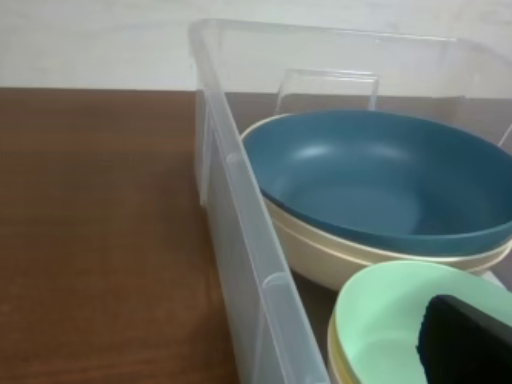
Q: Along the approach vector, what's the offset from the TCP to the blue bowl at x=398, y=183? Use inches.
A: 11.8 inches.
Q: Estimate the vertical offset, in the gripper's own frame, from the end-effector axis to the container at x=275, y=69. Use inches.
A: 2.6 inches down.
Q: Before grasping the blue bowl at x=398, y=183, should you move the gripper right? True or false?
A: True.
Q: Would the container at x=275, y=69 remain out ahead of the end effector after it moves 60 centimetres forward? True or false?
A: False.
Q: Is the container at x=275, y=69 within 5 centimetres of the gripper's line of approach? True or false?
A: False.
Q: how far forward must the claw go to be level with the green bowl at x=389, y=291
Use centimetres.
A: 14.0 centimetres.
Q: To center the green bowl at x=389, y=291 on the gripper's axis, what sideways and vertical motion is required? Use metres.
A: 0.110 metres right; 0.118 metres down.
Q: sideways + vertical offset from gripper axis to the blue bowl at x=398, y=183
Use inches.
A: 7.1 inches right; 5.6 inches down.
